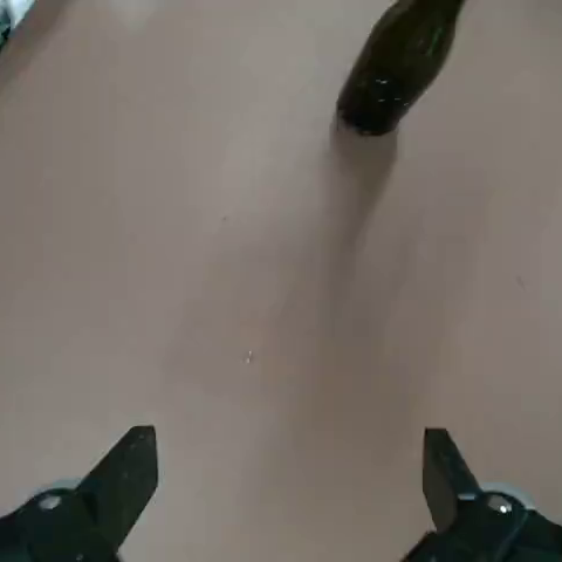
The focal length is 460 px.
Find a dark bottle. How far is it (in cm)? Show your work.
Position in the image: (392, 72)
Endpoints: (366, 43), (434, 78)
Size in the image = √((434 - 366)² + (78 - 43)²) = 76 px
Physical size ≈ 8.3 cm
Depth = focal length · physical size / size in the image = 460 · 8.3 / 76 = 50.2 cm
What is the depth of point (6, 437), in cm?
45.4
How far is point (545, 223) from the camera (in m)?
0.639
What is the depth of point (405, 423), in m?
0.552
